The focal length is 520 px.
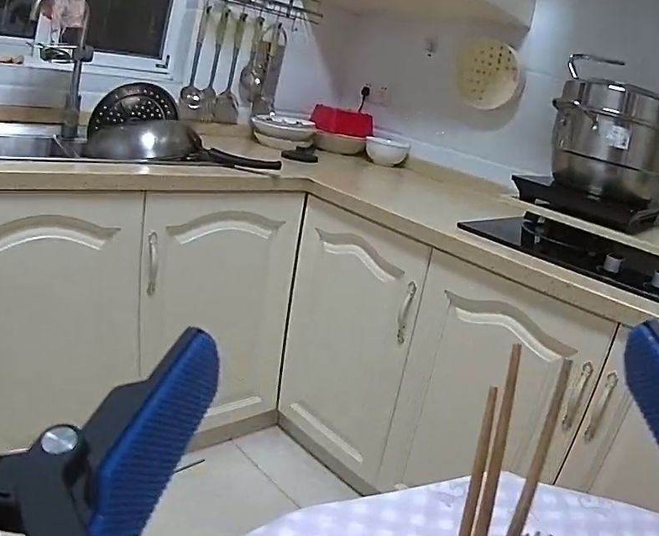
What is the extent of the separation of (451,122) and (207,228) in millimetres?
901

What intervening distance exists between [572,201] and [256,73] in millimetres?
1174

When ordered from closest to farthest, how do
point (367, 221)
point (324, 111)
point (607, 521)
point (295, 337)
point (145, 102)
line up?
1. point (607, 521)
2. point (367, 221)
3. point (145, 102)
4. point (295, 337)
5. point (324, 111)

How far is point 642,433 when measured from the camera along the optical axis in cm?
73.4

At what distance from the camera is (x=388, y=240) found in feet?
3.655

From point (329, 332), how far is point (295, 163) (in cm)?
46.9

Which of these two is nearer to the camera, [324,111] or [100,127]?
[100,127]

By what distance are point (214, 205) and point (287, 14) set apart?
90.3 cm

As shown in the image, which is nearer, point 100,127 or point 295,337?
point 100,127

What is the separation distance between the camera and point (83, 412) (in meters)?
1.087

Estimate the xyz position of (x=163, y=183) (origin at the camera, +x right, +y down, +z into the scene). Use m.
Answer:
(-0.350, -0.164, 1.032)

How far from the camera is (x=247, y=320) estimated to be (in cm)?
133.0

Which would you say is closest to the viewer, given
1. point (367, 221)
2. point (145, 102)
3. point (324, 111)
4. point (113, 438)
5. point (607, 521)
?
point (113, 438)

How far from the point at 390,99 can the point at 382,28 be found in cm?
28.4

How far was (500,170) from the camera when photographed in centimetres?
150.0

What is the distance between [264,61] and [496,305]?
3.961ft

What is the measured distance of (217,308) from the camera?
124.8cm

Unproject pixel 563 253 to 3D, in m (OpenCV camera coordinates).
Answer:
(0.465, -0.021, 0.961)

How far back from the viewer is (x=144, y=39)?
4.871 ft

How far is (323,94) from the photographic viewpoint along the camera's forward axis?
6.268ft

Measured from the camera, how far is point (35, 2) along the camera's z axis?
1.204m

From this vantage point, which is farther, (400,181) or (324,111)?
(324,111)

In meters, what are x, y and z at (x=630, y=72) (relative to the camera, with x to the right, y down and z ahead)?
(0.801, -0.512, 1.148)
